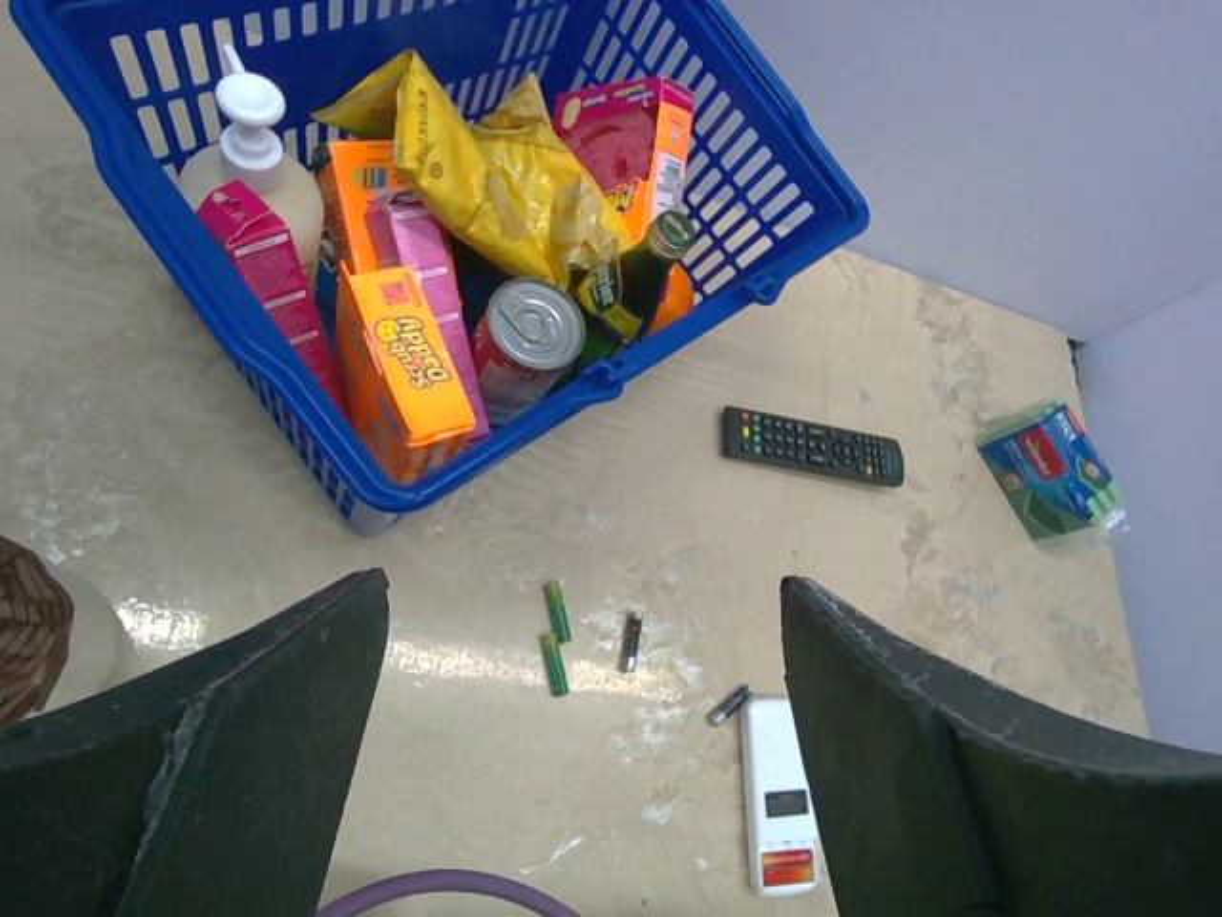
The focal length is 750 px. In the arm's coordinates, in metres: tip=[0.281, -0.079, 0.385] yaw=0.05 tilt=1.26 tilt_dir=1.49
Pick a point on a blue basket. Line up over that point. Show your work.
Blue basket: pixel (134, 65)
Going straight down, the gripper lands at: (371, 715)
Offset right in the picture: about -0.173 m
Offset up in the picture: about 0.302 m
Picture right, in the arm's axes = (cos(yaw), sin(yaw)) = (cos(0.05), sin(0.05)) = (0.999, 0.050)
Picture up, in the arm's axes = (-sin(yaw), cos(yaw)) = (-0.050, 0.999)
Move = offset right * picture right + offset up * picture up = -0.173 * (0.999, 0.050) + 0.302 * (-0.050, 0.999) = (-0.188, 0.293) m
New position = tip + move = (0.281, -0.079) + (-0.188, 0.293) = (0.093, 0.214) m
Length of the move = sqrt((-0.188)^2 + 0.293^2) = 0.348 m
Already lined up (within 0.02 m)? 0.348 >= 0.02, so no
